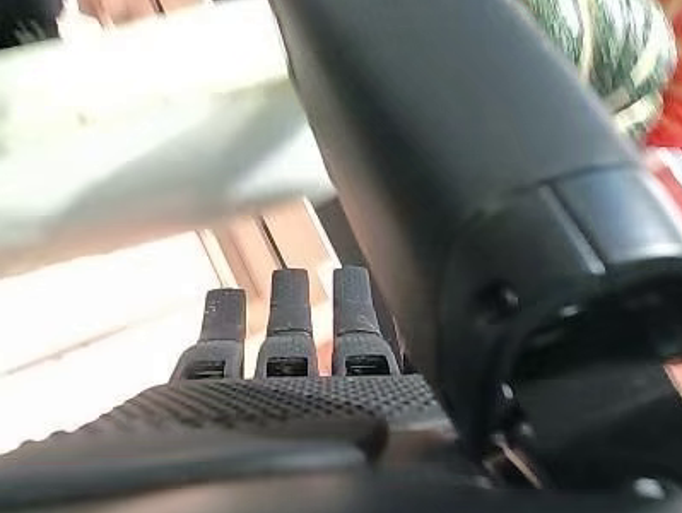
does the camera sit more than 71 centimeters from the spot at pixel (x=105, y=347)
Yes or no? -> no
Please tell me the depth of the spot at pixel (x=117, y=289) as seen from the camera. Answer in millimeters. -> about 448 millimeters
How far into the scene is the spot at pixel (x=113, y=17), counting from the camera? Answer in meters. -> about 0.555 meters
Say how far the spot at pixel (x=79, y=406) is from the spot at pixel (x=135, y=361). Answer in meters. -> about 0.054 meters
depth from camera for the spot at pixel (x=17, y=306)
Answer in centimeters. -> about 39.7 centimeters
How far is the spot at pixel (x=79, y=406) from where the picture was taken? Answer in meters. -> about 0.393 meters
